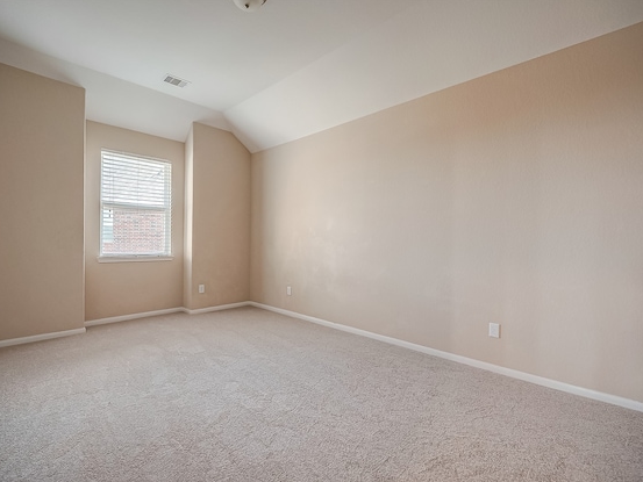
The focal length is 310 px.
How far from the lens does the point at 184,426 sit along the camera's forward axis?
1.83 metres

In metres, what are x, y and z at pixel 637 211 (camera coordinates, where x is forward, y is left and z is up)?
(2.04, -2.08, 0.19)

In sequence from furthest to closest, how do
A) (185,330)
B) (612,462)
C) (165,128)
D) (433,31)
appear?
(165,128), (185,330), (433,31), (612,462)

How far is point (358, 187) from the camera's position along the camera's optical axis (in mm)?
3727

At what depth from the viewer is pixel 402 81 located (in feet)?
10.1

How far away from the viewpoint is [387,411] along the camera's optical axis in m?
2.00

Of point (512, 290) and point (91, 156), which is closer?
point (512, 290)

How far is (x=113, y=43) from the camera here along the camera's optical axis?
9.69 feet

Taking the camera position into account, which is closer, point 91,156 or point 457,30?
point 457,30

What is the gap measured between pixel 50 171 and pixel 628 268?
17.0 ft

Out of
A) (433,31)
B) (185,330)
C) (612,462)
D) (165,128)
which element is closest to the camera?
(612,462)

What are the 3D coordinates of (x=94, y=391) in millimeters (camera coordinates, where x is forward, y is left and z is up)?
(2256, 1621, -1082)

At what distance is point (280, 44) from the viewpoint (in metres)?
2.95

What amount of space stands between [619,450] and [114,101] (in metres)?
5.41

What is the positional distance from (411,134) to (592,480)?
9.40 ft

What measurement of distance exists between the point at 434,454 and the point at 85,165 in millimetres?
4722

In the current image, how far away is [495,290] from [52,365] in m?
3.84

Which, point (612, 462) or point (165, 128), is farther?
point (165, 128)

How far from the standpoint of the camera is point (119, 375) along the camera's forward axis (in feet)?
8.29

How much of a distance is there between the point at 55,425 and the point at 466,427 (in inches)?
94.5

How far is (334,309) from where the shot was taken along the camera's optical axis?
13.1 ft

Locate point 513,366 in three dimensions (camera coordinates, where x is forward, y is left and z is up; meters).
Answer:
(2.54, -1.56, -1.02)

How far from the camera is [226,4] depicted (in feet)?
8.09
